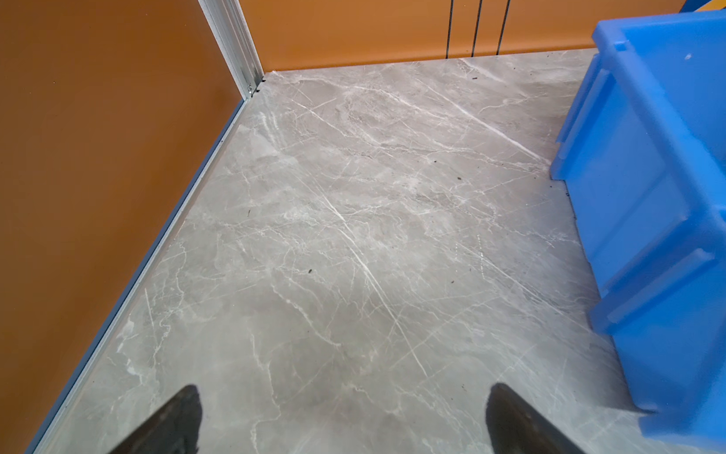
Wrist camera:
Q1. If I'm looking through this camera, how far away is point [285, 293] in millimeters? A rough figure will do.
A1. 261 millimetres

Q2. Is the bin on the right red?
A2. No, the bin on the right is blue.

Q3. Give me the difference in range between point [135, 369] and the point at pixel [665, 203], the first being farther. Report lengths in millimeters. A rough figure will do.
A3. 77 millimetres

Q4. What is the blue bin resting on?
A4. The blue bin is on the gray marble-patterned surface.

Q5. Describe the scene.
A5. A gray, marble-patterned surface with pale veins is bordered by orange-brown panels at the left and back. A blue plastic bin stands on the right, partly out of view. Two dark, blurry gripper tips show at the bottom edge.

